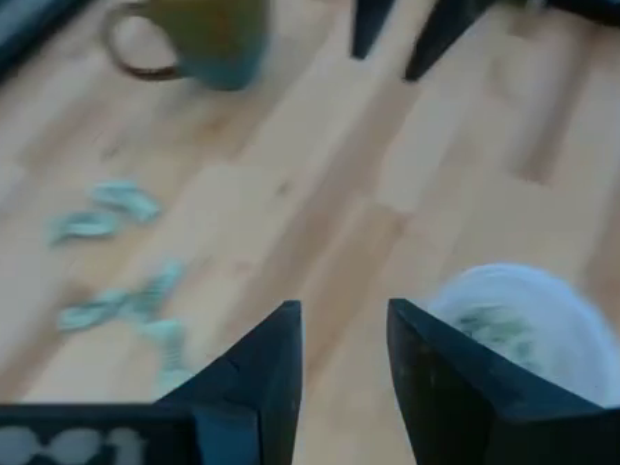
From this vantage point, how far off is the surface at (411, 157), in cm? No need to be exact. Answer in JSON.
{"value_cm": 39}
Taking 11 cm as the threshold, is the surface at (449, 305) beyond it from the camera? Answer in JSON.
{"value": true}
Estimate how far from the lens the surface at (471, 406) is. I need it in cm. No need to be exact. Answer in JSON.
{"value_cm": 6}
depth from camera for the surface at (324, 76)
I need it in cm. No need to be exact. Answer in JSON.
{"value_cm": 43}
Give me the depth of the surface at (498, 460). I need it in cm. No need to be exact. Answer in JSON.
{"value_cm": 6}
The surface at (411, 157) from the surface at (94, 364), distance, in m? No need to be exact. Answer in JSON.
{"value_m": 0.30}
